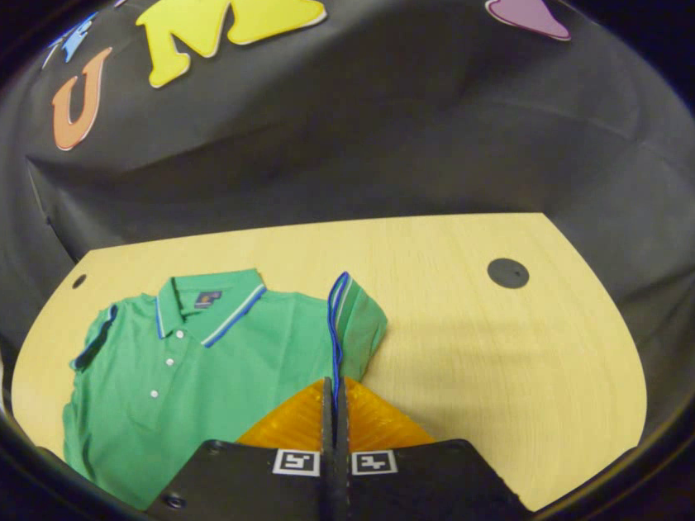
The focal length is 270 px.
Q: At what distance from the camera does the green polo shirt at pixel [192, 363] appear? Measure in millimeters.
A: Roughly 217 mm
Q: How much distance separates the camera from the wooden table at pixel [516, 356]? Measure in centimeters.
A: Roughly 18.9 cm
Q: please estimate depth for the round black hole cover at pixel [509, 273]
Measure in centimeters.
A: Roughly 26.8 cm
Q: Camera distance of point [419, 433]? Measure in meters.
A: Roughly 0.079 m
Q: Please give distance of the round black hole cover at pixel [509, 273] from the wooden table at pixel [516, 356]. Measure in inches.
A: Roughly 4.6 in
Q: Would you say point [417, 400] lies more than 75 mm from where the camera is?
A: Yes
